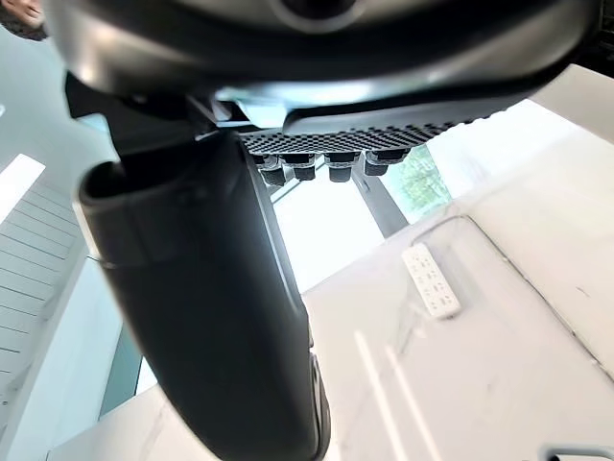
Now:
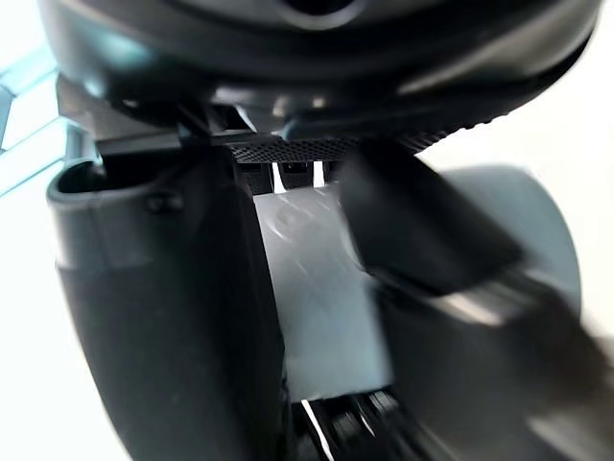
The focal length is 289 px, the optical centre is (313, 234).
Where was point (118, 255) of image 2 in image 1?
moved
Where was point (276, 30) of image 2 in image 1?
on the gripper
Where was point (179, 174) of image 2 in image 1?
on the gripper
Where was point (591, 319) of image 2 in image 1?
out of view
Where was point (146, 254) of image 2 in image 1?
moved
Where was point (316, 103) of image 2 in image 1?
moved
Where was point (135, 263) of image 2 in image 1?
moved
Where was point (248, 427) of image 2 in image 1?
on the gripper
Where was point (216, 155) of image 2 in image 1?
on the gripper
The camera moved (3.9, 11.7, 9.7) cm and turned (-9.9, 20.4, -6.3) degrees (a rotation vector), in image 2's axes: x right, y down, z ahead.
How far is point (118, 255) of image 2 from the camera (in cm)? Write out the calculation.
Match in image 1: it moved, so can't triangulate
Depth ≈ 4.7 cm
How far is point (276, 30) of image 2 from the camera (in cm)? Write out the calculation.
Match in image 1: it moves with the camera, so can't triangulate
Depth ≈ 4.3 cm
